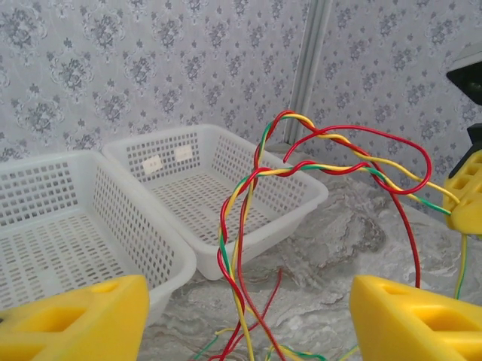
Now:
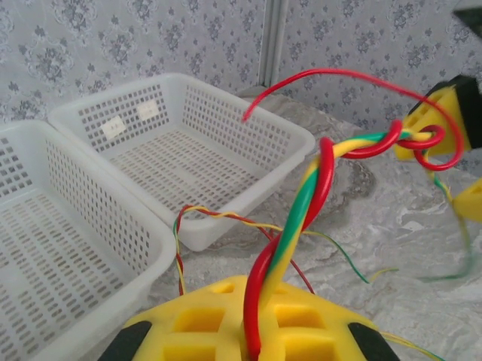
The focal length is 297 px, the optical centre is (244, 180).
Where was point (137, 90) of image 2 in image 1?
[177, 135]
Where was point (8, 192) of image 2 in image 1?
[57, 208]
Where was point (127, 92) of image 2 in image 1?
[169, 136]
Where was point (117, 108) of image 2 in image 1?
[158, 149]
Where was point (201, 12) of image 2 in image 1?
[239, 77]
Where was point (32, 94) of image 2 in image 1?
[93, 130]
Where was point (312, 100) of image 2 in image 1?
[332, 160]
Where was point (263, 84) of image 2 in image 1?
[287, 142]
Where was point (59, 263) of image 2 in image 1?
[89, 273]
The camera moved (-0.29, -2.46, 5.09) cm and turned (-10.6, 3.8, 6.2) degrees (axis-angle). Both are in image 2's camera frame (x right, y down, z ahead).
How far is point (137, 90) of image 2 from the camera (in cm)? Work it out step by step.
Same point in image 1: (177, 135)
Lens distortion: small
With the camera's turn undone = (177, 135) rotated by (10.6, -3.8, -6.2) degrees = (145, 84)
Parallax in x = 145 - 137 = 8 px, too small to triangulate
Estimated depth ~ 54.7 cm
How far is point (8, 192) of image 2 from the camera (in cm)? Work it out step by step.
Same point in image 1: (57, 208)
Lens distortion: small
With the camera's turn undone = (57, 208) rotated by (10.6, -3.8, -6.2) degrees = (31, 175)
Parallax in x = 31 - 8 = 23 px
Pixels from centre = 31 - 244 = -213 px
Depth = (focal length * move right - pixels from centre * move ahead) / parallax = (297 * (-0.29) - (-213) * 5.09) / 23 = (-86.13 - (-1084.17)) / 23 = 998.04 / 23 = 43.4 cm
